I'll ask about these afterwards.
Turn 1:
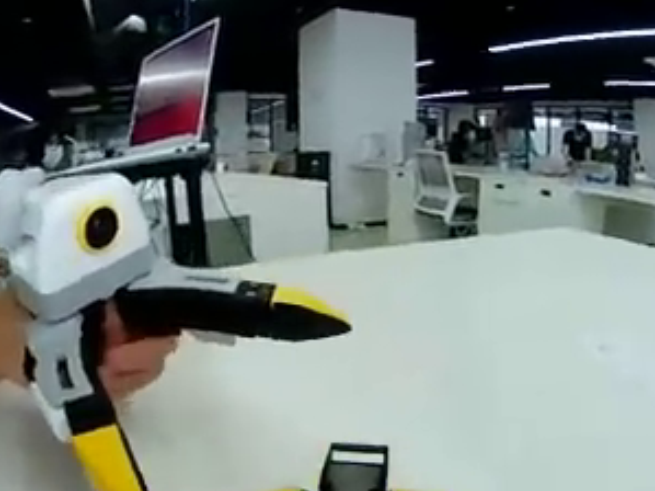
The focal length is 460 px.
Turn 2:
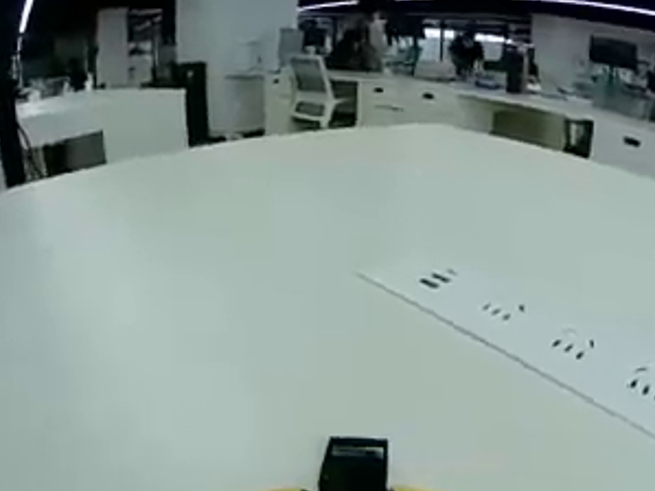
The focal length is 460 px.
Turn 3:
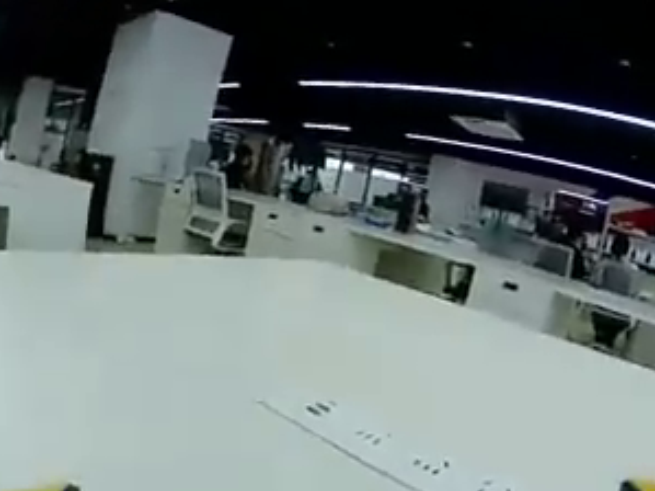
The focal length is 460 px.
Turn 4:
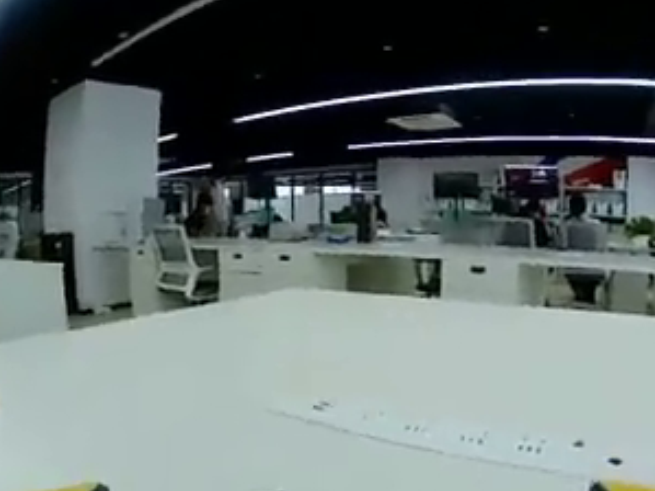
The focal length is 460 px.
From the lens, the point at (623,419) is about 0.3 metres away.
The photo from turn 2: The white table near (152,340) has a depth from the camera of 0.2 metres.
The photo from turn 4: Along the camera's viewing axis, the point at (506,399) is 0.4 metres out.
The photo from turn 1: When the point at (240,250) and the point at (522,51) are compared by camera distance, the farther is the point at (522,51).
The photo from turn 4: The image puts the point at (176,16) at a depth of 3.5 metres.
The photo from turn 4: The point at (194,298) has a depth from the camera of 3.4 metres.
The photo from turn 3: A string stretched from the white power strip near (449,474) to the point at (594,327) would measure 3.9 metres.
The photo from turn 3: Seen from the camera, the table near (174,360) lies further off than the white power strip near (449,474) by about 0.1 metres.
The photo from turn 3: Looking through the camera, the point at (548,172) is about 4.8 metres away.
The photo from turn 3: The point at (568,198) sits 4.8 metres from the camera.
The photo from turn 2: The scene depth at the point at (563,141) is 2.7 metres.
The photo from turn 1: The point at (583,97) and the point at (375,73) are 2.6 metres apart.
